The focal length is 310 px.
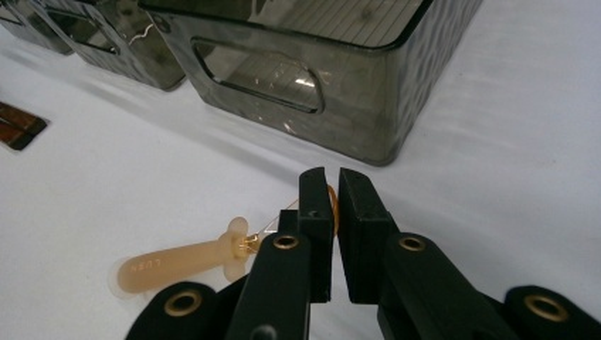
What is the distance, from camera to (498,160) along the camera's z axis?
0.507ft

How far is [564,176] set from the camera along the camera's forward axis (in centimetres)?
14.3

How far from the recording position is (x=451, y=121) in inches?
6.85

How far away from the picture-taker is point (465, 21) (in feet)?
0.638

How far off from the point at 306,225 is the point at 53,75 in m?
0.376

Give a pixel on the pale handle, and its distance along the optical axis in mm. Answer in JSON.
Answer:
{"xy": [176, 261], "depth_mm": 150}

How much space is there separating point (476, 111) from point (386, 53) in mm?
98

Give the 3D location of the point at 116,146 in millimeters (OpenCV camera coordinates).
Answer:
(-139, -18, 233)

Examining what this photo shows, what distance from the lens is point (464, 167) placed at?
0.157 m

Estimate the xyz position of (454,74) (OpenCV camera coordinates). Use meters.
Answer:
(0.097, -0.060, 0.191)

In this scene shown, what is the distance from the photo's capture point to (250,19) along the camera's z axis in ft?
0.804

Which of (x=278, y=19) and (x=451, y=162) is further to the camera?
(x=278, y=19)

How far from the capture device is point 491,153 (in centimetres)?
15.7

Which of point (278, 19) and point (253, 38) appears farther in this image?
point (278, 19)

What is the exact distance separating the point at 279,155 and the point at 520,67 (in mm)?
154

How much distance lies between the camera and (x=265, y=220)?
166 millimetres

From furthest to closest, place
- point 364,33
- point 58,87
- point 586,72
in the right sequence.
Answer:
1. point 58,87
2. point 364,33
3. point 586,72

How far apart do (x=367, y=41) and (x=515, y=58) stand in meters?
0.095
